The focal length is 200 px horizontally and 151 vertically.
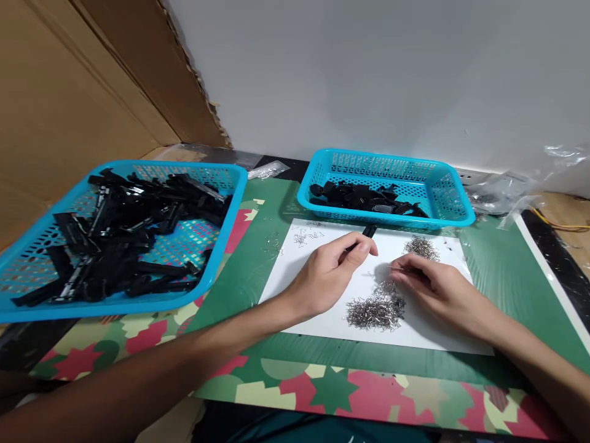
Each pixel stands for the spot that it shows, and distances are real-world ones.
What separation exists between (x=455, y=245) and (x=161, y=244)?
18.38 inches

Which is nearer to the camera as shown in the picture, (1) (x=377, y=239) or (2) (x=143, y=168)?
(1) (x=377, y=239)

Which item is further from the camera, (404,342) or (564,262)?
(564,262)

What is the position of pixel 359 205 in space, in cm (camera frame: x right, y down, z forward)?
(10.3, -3.4, 30.1)

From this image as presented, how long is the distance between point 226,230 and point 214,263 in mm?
57

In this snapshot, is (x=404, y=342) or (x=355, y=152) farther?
(x=355, y=152)

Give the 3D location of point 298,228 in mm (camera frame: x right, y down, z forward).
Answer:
(9, 16, 336)

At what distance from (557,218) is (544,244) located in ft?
0.331

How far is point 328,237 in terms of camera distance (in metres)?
0.321

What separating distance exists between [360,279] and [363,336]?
88 mm

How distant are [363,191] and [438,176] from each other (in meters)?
0.217

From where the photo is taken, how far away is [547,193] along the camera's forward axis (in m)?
0.330

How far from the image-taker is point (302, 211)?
0.364 metres

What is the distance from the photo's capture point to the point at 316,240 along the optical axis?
32.0cm

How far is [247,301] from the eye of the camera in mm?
271

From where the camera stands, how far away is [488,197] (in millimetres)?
309

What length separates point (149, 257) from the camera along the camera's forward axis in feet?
1.084

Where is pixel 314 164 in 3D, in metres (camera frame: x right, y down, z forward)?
(0.038, -0.138, 0.362)

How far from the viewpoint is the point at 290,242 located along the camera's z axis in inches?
12.68

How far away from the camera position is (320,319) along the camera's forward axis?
0.804 feet

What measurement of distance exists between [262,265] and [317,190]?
171 millimetres
